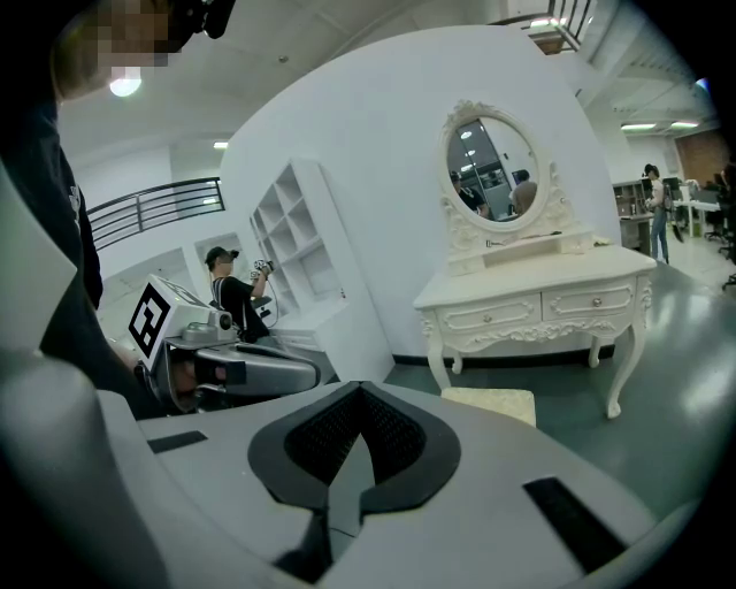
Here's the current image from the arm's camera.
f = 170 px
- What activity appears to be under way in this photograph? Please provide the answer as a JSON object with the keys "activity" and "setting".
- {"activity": "people operating hand-held gripper devices, possibly to record demonstrations", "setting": "indoor space with furniture and an office area"}
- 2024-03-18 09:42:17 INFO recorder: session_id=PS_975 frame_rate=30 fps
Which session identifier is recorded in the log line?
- The session identifier recorded in the log line is PS_975.
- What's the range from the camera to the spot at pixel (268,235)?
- ~137.4 cm
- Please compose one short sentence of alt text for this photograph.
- A fisheye view from a gripper shows an ornate white dressing table with an oval mirror beside a white shelving unit, with people nearby.
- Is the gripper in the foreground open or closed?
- Closed, with the tips together
